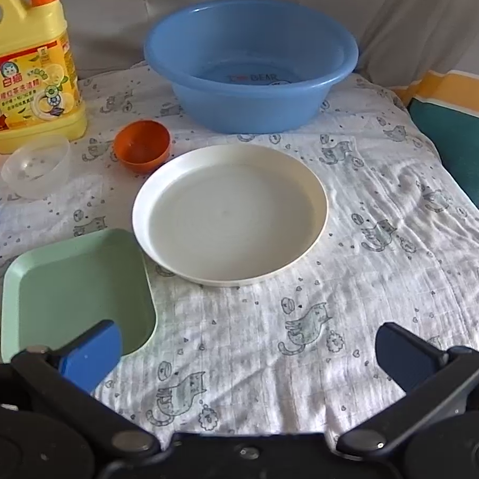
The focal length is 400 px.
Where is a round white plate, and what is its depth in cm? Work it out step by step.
Pixel: (224, 215)
Endpoints: (132, 214), (326, 214)
Size in pixels = 326 − 132 = 194 px
True size ≈ 18.9 cm
Distance from the camera = focal length × true size / size in pixels = 400 × 18.9 / 194 = 39.0 cm
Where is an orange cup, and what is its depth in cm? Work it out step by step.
Pixel: (142, 146)
Endpoints: (123, 164), (163, 125)
Size in pixels = √((163 − 123)² + (164 − 125)²) = 56 px
True size ≈ 6.4 cm
Distance from the camera = focal length × true size / size in pixels = 400 × 6.4 / 56 = 45.7 cm
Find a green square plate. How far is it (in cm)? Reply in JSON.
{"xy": [62, 287], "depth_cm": 33.6}
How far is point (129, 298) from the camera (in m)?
0.328
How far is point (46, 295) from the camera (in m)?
0.330
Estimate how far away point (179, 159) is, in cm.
42.9
